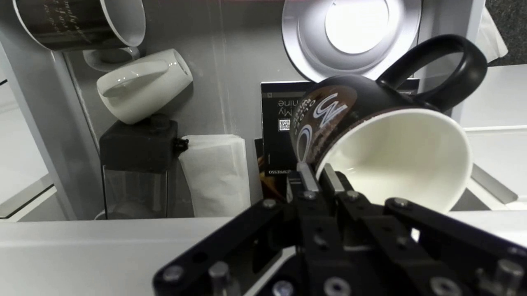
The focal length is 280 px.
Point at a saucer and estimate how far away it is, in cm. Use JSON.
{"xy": [292, 28], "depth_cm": 35.7}
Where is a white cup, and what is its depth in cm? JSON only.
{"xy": [144, 88], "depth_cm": 34.2}
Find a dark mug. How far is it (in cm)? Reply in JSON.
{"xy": [78, 20], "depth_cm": 29.6}
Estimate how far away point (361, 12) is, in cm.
30.7
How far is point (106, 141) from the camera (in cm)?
35.6
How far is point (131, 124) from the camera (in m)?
0.377
